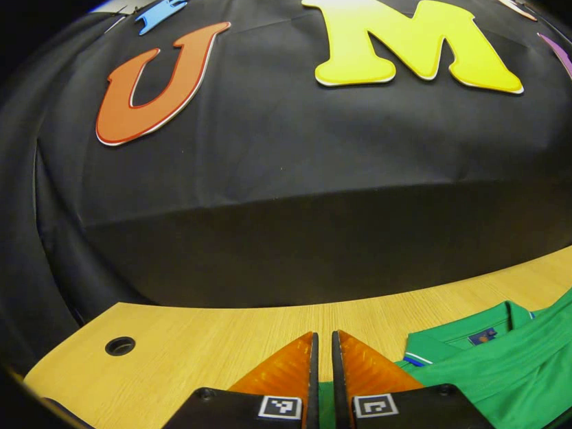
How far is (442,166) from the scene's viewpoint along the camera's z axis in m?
0.21

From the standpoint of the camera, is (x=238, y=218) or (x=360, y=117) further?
(x=238, y=218)

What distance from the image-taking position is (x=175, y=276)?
30.6cm

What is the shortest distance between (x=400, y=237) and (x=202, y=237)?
0.835ft

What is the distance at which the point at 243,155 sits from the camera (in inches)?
9.74

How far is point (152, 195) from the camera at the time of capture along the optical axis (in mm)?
280

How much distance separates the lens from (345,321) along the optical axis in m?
0.24

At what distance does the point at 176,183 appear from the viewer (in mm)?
272

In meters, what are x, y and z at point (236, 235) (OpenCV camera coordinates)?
(-0.062, 0.028, 0.270)

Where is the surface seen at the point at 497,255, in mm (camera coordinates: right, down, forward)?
(322, 68, 217)

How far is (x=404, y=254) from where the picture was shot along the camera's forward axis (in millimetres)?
241

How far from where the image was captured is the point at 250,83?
0.24 metres

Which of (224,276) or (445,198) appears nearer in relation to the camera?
(445,198)

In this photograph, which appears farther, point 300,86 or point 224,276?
point 224,276

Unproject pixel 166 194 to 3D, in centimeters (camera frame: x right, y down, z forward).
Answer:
(-16.9, -3.3, 27.6)

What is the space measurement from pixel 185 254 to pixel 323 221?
202 millimetres

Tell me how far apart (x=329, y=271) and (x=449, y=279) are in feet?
0.60

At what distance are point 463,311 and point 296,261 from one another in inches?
9.43

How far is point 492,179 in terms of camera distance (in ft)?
0.65

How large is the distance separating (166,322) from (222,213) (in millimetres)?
245

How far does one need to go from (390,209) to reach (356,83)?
0.607 feet
